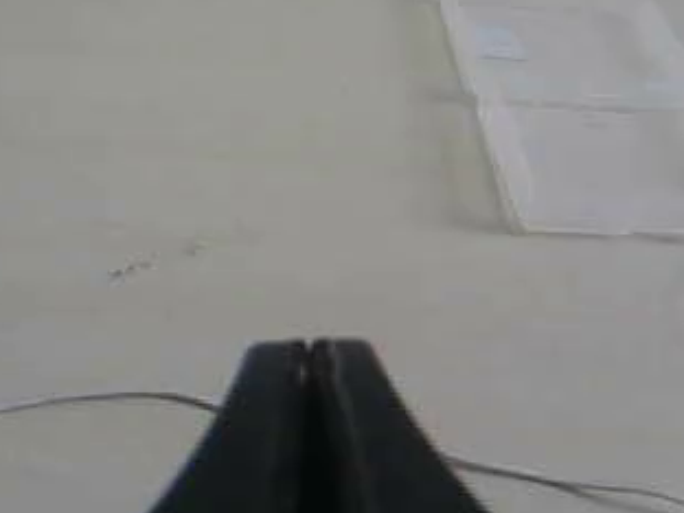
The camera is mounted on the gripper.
Taking depth into account, what's the distance between the case near [608, 110] and point [242, 117] (mm)? Just the number.
=> 171
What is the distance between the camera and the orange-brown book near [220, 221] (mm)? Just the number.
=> not in this picture
What depth would a depth sensor at the camera report for point [224, 426] (mm)? Just the number.
=> 97
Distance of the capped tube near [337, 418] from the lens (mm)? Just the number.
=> can't see any capped tube
